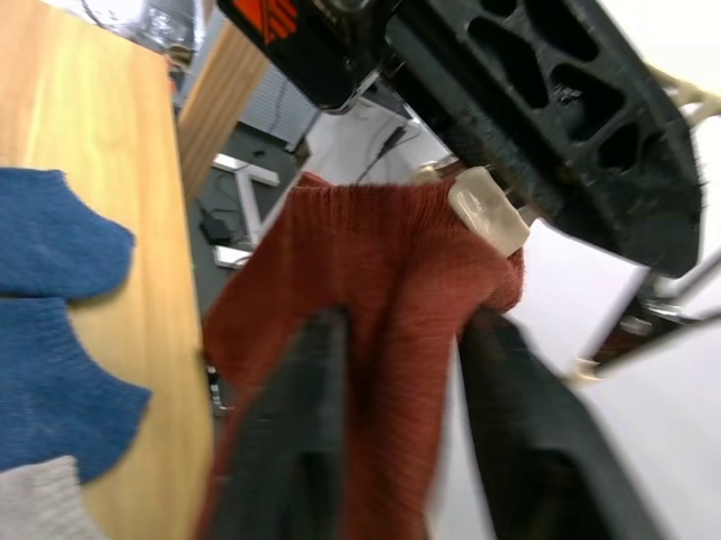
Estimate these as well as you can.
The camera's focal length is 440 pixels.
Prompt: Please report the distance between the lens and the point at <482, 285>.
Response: That's 0.09 m.

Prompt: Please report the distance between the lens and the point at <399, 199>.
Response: That's 0.10 m.

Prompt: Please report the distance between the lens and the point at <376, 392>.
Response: That's 0.08 m.

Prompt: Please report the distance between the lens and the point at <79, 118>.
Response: That's 0.35 m.

